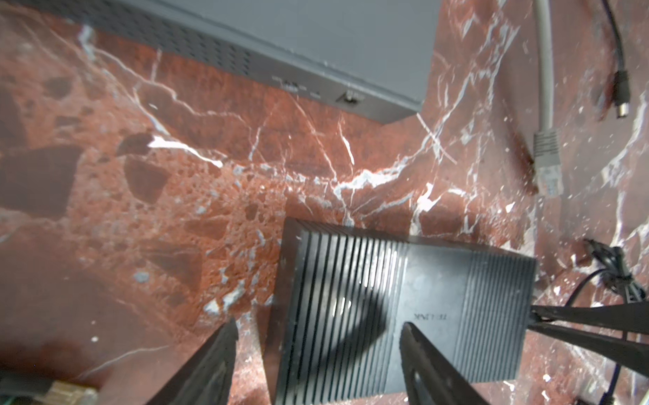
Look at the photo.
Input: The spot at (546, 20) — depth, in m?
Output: 0.138 m
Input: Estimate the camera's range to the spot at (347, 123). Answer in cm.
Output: 11.9 cm
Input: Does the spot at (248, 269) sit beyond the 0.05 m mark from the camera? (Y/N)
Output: Y
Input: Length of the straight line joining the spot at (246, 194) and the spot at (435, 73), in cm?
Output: 12.1 cm
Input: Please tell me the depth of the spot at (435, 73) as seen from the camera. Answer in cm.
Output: 13.5 cm
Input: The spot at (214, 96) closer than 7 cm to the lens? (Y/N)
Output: N
